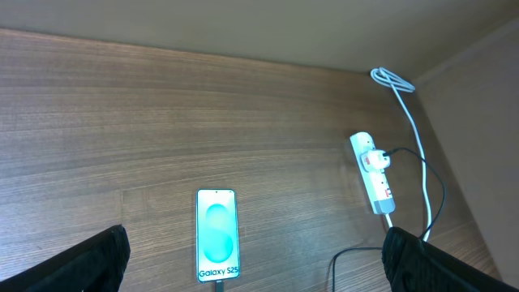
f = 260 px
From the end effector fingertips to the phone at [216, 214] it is three hundred sixty-nine millimetres.
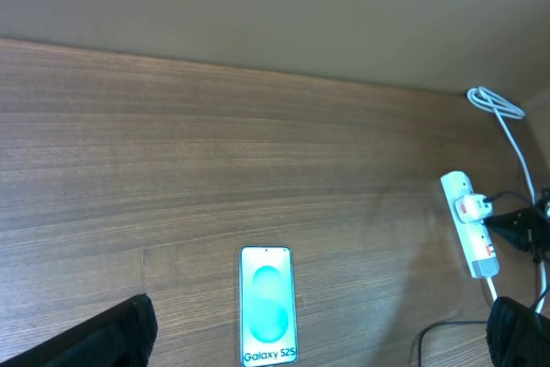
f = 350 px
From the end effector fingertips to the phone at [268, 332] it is three hundred sixty-four millimetres.
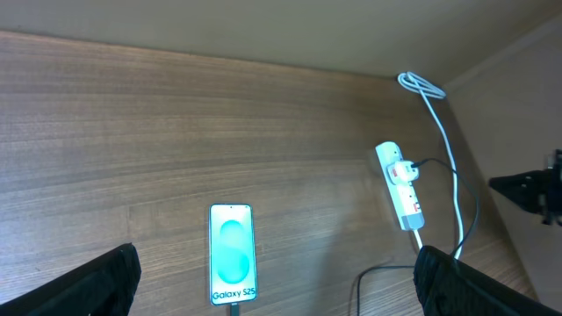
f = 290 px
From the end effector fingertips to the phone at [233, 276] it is three hundred sixty-four millimetres.
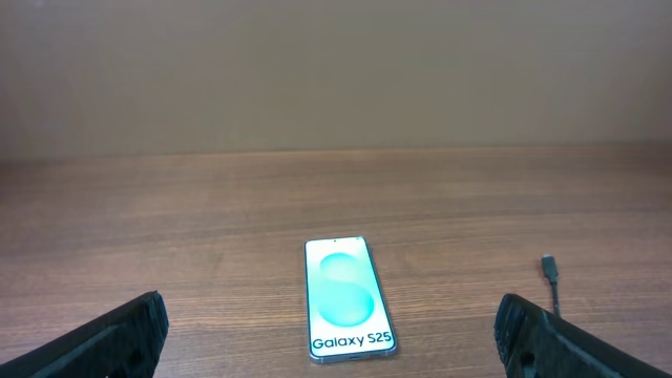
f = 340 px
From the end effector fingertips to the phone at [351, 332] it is two hundred six millimetres.
